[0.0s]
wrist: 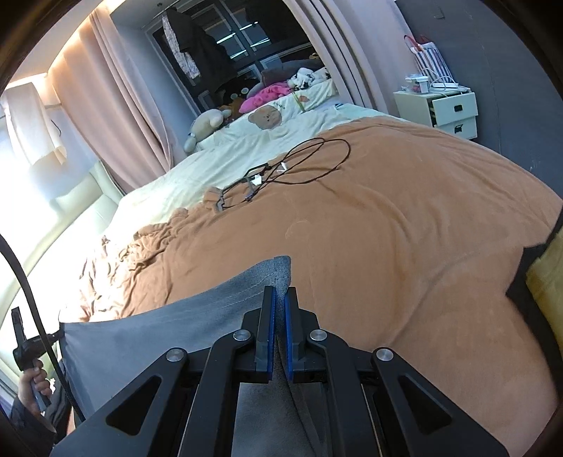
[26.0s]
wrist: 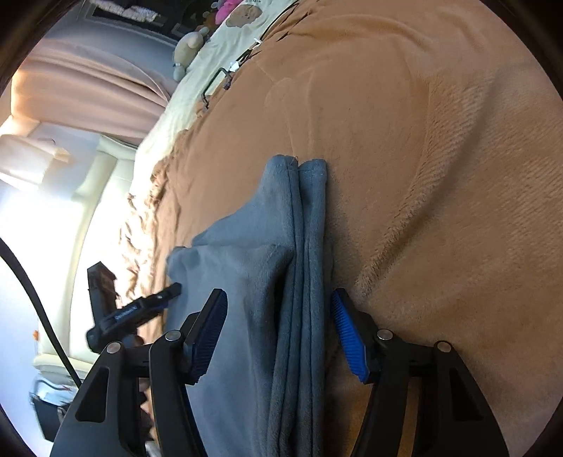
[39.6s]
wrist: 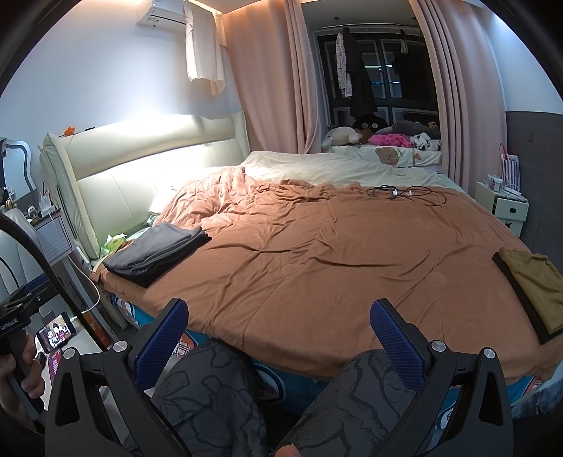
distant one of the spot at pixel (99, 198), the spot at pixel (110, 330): The spot at pixel (99, 198)
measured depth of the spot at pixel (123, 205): 1184 millimeters
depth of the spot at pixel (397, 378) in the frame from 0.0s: 54 millimeters
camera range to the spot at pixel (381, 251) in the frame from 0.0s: 222 millimeters
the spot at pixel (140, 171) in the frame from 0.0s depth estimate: 1369 millimeters
